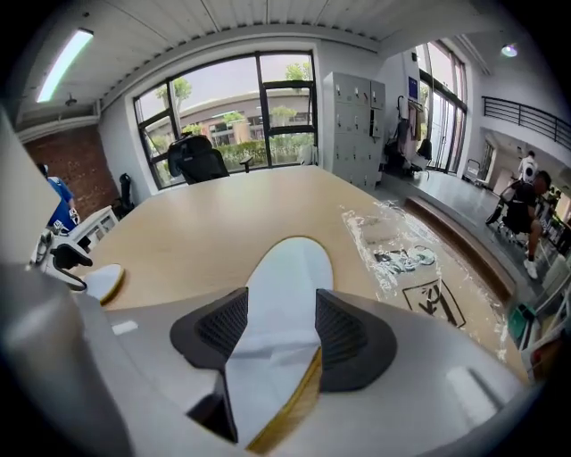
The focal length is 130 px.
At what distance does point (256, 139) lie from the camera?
2.14m

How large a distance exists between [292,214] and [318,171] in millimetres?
383

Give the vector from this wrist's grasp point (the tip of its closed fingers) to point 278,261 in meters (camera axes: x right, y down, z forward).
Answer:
(0.001, -0.006, 0.060)

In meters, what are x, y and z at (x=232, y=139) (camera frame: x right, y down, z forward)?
(-0.911, -1.494, 2.084)

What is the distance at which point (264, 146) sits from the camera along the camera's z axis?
87.56 inches

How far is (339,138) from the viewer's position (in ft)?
5.31

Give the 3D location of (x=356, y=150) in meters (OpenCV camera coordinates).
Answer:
(1.073, -1.081, 1.701)

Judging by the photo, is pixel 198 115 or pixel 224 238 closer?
pixel 224 238

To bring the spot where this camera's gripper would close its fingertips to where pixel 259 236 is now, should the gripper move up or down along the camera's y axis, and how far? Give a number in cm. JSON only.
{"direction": "up", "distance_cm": 3.0}

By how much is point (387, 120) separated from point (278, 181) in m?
2.76

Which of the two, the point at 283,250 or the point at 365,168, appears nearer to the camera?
the point at 283,250

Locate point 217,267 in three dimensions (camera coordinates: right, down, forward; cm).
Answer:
(-9.7, 6.4, 17.9)

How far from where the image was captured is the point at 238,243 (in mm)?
220

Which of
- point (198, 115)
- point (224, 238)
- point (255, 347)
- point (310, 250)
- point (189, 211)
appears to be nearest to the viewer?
point (255, 347)

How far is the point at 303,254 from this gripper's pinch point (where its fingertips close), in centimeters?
7.2

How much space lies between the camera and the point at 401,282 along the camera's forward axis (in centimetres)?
12.3

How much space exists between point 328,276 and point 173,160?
6.766ft

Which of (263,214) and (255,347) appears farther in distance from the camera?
(263,214)

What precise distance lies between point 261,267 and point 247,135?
2574 millimetres

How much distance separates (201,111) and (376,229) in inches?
115.16

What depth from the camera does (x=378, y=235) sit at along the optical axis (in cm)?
19.6

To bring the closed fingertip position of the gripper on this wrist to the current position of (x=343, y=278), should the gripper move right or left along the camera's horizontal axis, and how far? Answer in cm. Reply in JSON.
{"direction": "right", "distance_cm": 7.8}

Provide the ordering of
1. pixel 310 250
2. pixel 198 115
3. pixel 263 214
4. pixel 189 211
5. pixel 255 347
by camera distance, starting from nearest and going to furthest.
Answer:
pixel 255 347
pixel 310 250
pixel 263 214
pixel 189 211
pixel 198 115

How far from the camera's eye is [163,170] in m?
2.14

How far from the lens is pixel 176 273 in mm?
170

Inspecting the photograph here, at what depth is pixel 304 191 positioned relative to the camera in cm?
38.4

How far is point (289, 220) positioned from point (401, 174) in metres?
2.98
